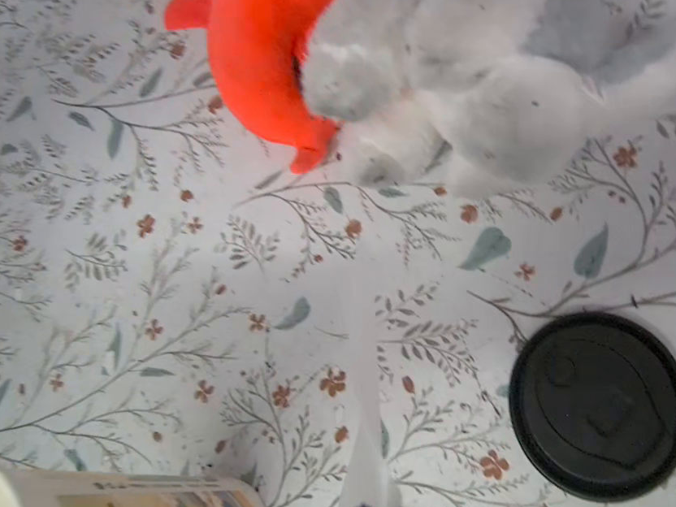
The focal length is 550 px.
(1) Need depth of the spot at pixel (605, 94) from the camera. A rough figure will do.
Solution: 25cm
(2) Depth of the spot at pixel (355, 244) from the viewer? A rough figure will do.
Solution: 37cm
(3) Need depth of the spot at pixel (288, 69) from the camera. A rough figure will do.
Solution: 38cm
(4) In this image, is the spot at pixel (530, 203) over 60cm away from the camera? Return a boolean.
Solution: false
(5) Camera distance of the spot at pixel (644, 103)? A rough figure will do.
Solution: 25cm
